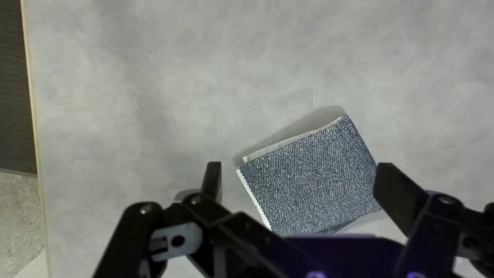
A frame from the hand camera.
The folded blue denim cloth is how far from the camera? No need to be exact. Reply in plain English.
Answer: Estimated at 478mm.
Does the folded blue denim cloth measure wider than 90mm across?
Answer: yes
